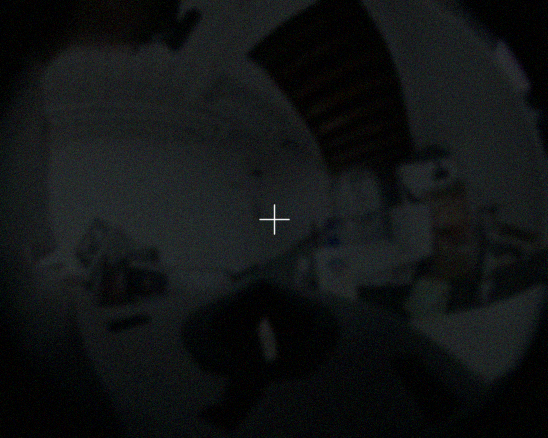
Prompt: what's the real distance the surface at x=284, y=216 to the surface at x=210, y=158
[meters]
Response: Estimated: 1.87 meters.

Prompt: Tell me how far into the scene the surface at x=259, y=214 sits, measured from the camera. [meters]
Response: The surface at x=259, y=214 sits about 2.40 meters away.

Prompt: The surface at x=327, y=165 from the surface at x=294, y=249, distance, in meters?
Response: That's roughly 1.85 meters.

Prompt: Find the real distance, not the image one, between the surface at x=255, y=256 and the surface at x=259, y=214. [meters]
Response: Just about 0.78 meters.

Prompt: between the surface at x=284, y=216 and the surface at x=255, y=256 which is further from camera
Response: My answer is the surface at x=284, y=216.

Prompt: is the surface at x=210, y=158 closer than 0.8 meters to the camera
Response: no

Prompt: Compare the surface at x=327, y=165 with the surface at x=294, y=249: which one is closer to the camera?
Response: Closer: the surface at x=327, y=165

